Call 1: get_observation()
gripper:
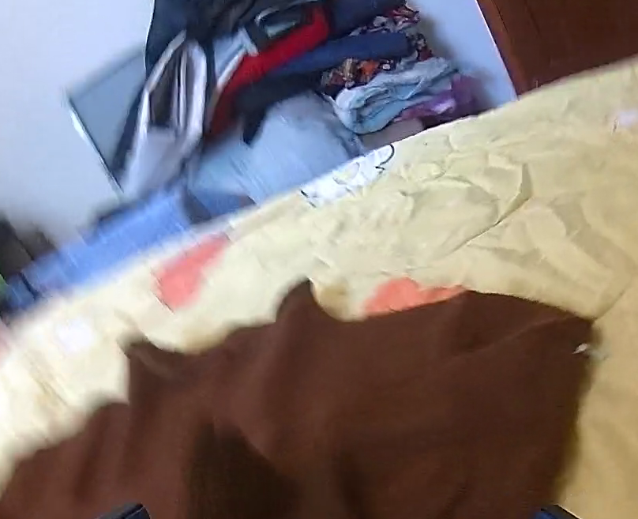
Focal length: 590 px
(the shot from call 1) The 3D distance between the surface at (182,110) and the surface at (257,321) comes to 5.3 feet.
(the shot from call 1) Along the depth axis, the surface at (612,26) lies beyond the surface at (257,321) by 5.8 feet.
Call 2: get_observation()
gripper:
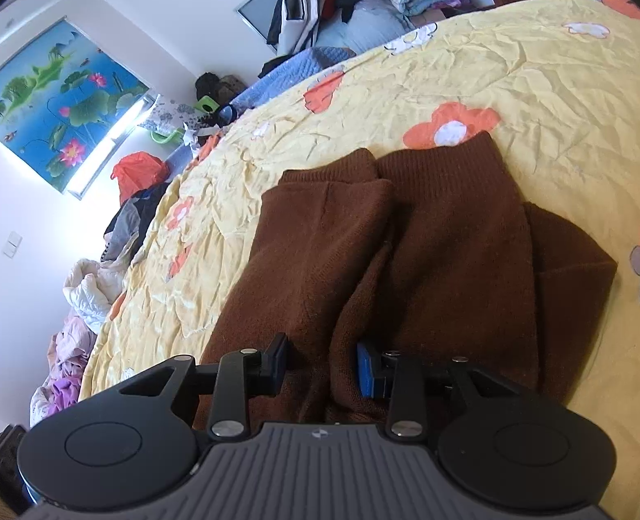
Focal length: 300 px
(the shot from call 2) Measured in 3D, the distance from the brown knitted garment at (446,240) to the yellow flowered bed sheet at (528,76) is 0.7 feet.
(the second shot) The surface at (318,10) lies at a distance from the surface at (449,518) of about 6.4 feet.
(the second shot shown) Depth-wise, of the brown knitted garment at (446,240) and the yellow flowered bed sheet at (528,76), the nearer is the brown knitted garment.
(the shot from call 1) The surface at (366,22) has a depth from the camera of 6.7 feet.
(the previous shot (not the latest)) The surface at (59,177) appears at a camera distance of 9.1 feet.
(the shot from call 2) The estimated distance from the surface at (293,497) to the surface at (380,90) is 1.4 feet.
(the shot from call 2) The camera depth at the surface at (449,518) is 0.1 feet.
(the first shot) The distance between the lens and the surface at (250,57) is 6.2 feet.
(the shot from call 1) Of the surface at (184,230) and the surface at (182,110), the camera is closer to the surface at (184,230).
